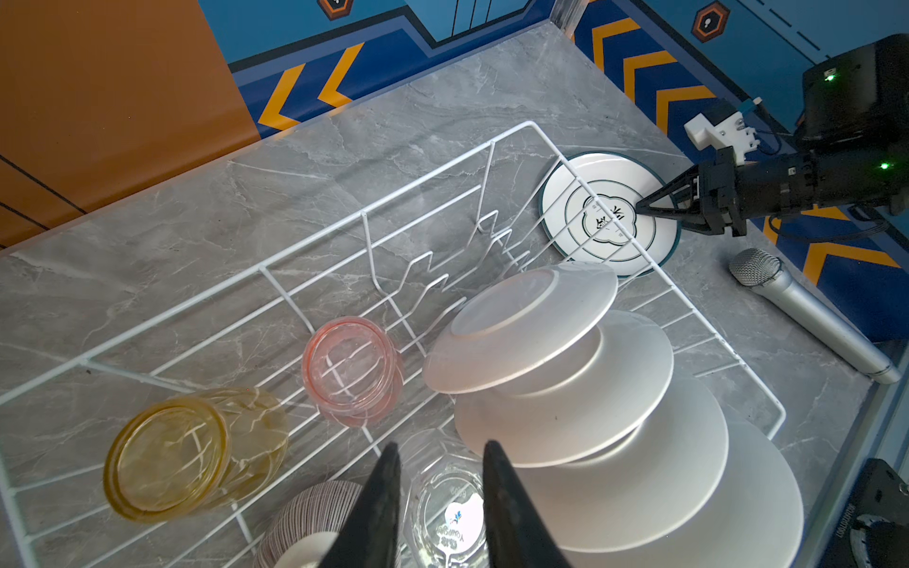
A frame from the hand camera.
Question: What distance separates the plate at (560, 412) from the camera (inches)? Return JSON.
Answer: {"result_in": 8.2}

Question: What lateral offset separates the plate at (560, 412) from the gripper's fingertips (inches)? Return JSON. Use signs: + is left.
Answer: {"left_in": -3.1}

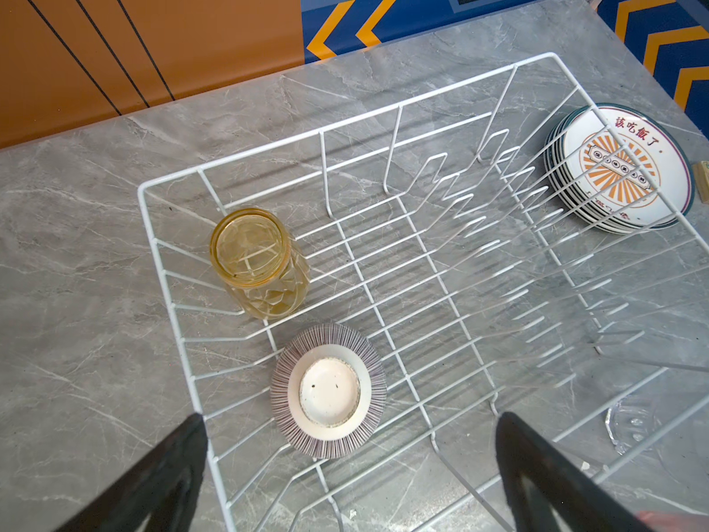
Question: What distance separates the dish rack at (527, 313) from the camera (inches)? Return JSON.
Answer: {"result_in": 14.1}

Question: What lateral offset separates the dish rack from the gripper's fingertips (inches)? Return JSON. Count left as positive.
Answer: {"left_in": -8.4}

